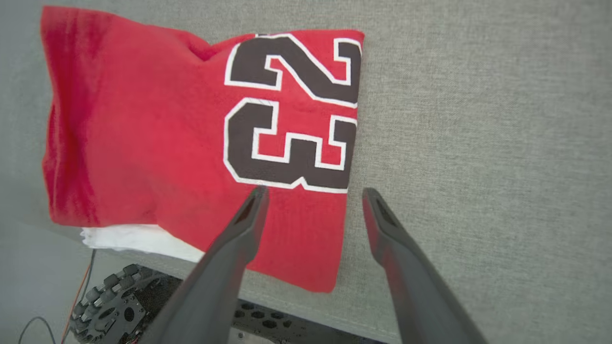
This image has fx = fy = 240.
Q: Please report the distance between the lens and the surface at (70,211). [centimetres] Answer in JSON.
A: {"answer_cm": 15.7}
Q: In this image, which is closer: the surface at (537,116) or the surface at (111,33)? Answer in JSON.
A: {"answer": "surface at (537,116)"}
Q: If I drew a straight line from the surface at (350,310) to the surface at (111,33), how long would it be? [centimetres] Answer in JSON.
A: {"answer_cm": 23.8}
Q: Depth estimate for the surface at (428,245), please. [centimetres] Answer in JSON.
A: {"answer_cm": 13.6}
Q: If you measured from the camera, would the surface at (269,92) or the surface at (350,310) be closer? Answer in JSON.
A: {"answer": "surface at (269,92)"}
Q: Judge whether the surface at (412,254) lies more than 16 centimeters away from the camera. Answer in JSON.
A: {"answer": false}
